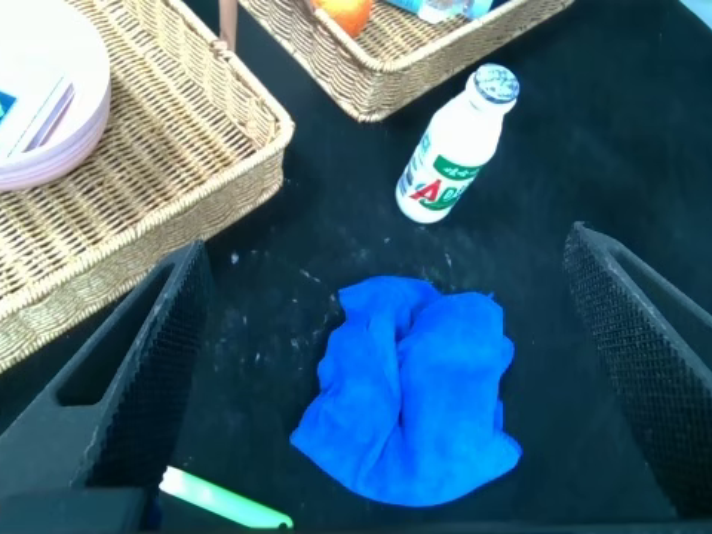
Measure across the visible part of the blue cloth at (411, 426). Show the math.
Real span ≈ 14.6 cm
Edges: (386, 502), (456, 294)
Apparent span = sqrt((456 - 386)^2 + (502 - 294)^2) = 219 px
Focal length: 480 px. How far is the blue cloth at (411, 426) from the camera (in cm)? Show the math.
Distance = focal length * real span / apparent span = 480 * 14.6 / 219 = 32.0 cm
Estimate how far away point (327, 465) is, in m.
0.305
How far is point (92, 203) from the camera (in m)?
0.357
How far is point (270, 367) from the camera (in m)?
0.341
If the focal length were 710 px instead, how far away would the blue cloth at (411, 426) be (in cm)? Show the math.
Distance = focal length * real span / apparent span = 710 * 14.6 / 219 = 47.3 cm
